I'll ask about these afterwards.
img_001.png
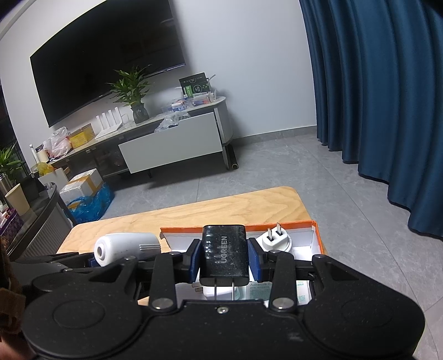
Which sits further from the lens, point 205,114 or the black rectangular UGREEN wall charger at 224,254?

point 205,114

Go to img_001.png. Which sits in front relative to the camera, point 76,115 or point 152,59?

point 152,59

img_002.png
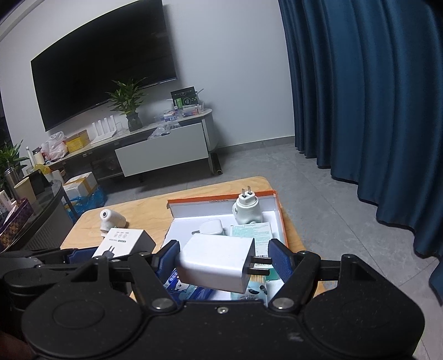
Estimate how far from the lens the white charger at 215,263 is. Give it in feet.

approximately 0.4 ft

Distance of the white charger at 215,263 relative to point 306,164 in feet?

approximately 4.7 ft

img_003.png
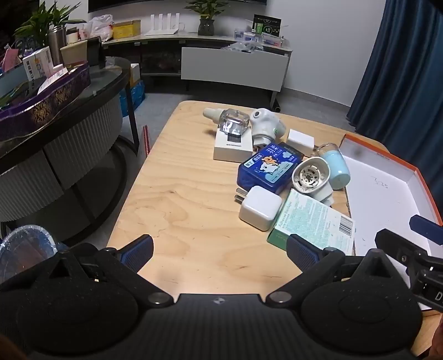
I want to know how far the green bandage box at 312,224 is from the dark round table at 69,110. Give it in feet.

approximately 1.5 ft

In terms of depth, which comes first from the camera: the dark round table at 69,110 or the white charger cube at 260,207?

the white charger cube

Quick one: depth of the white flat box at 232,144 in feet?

approximately 1.0 ft

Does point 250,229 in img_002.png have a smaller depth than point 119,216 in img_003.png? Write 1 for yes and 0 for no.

0

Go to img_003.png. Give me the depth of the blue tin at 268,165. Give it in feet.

approximately 0.9 ft

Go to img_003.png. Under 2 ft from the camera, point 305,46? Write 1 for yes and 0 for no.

0

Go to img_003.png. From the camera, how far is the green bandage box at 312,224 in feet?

approximately 0.7 ft

